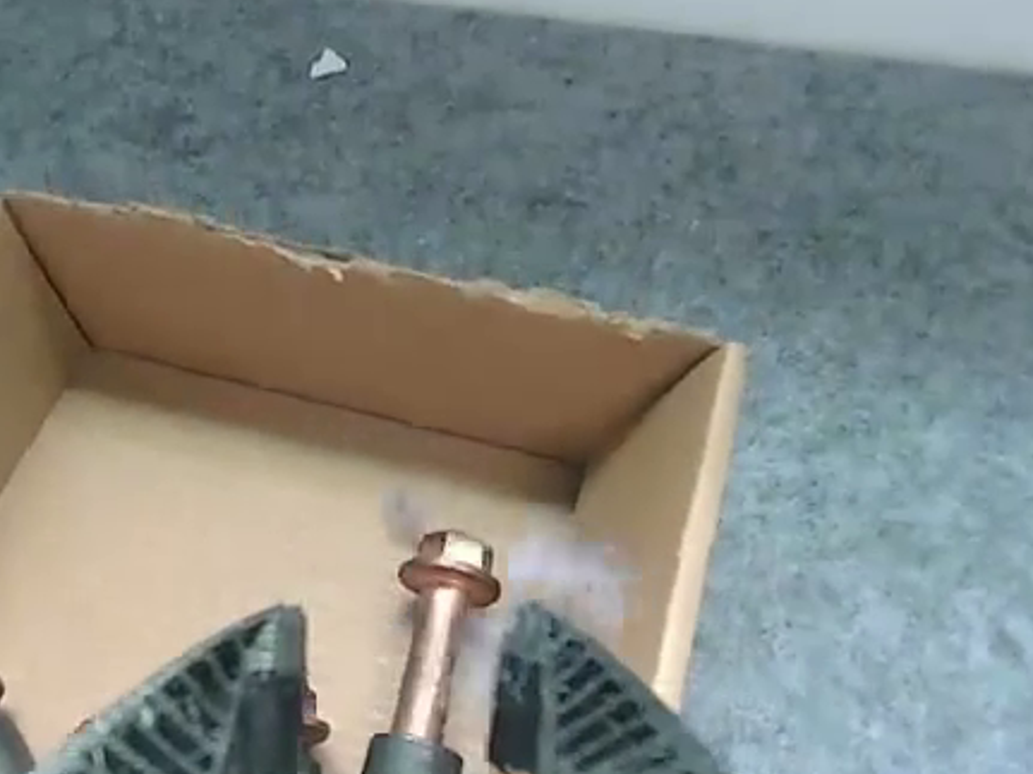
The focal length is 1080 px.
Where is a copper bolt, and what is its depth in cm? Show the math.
Position in the image: (451, 576)
Endpoints: (391, 729), (468, 535)
Apparent size = sqrt((468 - 391)^2 + (729 - 535)^2) = 209 px
True size: about 3.9 cm
Distance = focal length * true size / apparent size = 1080 * 3.9 / 209 = 20.2 cm
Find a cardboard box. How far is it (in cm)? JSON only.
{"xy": [130, 427], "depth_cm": 24.7}
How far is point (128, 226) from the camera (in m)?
0.215
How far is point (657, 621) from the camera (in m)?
0.165
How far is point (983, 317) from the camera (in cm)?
24.9
